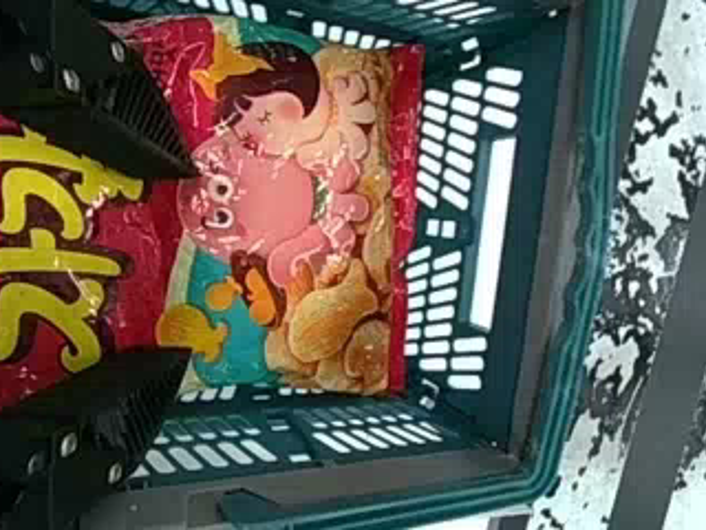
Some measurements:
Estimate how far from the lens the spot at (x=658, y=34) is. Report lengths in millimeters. 1474 millimeters
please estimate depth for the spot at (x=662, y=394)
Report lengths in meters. 1.728 meters
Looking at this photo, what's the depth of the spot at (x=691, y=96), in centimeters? 157.5 centimeters
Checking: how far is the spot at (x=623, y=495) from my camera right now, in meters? 1.716 meters
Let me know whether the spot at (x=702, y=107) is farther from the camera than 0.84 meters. yep
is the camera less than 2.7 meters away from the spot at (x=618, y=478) yep
